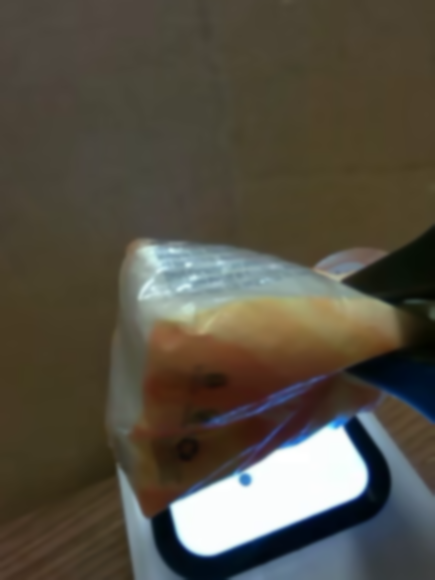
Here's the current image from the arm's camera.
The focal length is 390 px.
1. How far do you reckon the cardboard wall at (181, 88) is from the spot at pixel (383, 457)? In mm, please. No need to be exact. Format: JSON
{"result_mm": 169}
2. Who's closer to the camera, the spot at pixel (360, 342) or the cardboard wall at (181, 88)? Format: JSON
{"result": "spot at pixel (360, 342)"}
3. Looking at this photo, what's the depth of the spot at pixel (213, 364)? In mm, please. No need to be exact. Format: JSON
{"result_mm": 64}
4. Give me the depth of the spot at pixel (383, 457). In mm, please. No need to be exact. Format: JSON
{"result_mm": 118}
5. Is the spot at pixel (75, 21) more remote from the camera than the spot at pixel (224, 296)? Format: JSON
{"result": true}
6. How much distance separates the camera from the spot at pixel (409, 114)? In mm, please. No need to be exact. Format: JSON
{"result_mm": 228}
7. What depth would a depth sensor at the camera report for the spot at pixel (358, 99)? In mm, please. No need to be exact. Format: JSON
{"result_mm": 214}
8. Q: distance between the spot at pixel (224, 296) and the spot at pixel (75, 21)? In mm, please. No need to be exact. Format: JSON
{"result_mm": 151}
